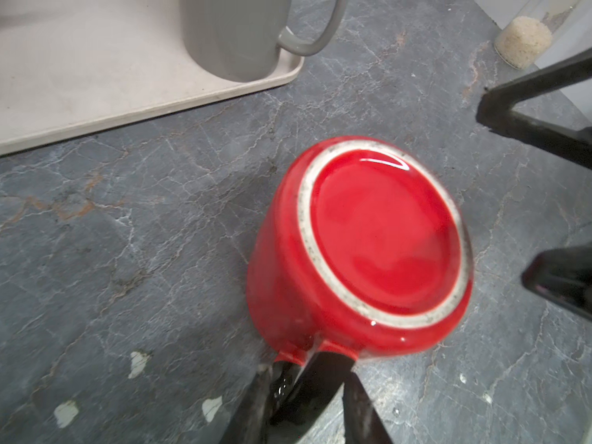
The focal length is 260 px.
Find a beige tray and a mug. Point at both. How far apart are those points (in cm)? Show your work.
Beige tray: pixel (70, 67), depth ≈ 17.2 cm
Mug: pixel (235, 32), depth ≈ 17.8 cm
Gap in the image plane ≈ 11.0 cm
Depth gap = 17.8 - 17.2 = 0.6 cm
Total distance = sqrt(gap in the image plane^2 + depth gap^2) = sqrt(11.0^2 + 0.6^2) = 11.0 cm
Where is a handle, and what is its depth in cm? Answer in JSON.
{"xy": [297, 46], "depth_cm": 19.7}
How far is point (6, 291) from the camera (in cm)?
12.3
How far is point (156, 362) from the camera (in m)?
0.130
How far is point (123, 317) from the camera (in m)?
0.133
